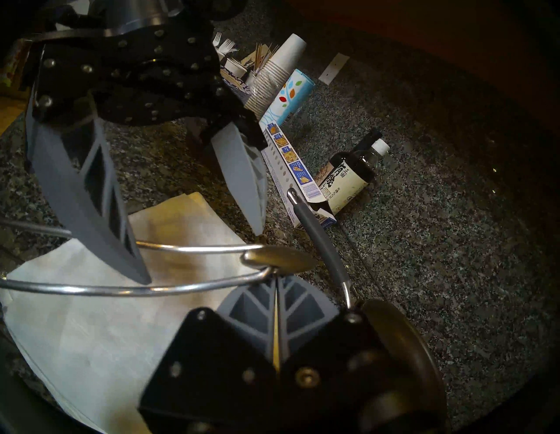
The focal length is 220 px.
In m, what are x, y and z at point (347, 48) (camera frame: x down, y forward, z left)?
(-0.549, 0.622, -0.235)

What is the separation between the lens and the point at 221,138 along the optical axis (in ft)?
0.495

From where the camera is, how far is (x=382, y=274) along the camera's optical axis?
0.428 meters

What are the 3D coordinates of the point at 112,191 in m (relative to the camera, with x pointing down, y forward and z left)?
(-0.008, 0.067, 0.056)

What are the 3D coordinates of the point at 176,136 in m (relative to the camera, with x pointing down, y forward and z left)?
(-0.137, 0.353, 0.172)

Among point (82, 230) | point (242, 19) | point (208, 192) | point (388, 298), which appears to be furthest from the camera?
point (242, 19)

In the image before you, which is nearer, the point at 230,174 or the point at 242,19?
the point at 230,174

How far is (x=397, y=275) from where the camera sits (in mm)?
403

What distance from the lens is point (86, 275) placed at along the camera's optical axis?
3.99 inches

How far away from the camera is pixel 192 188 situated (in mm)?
284

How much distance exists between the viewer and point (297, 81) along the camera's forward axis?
51.1 cm

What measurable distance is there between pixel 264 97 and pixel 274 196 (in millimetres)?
411

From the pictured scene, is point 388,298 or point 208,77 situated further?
point 388,298

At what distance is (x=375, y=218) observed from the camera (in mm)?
464

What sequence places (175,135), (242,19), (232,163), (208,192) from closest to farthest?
(232,163) → (208,192) → (175,135) → (242,19)

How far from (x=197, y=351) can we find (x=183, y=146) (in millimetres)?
351

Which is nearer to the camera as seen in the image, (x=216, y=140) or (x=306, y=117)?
(x=216, y=140)

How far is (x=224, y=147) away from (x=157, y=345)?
0.130 meters

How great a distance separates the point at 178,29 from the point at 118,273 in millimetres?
136

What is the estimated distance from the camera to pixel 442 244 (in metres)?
0.353

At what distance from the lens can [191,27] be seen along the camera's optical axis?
9.0 cm

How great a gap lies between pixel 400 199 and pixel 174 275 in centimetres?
44.8

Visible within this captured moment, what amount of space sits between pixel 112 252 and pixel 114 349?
0.066 m
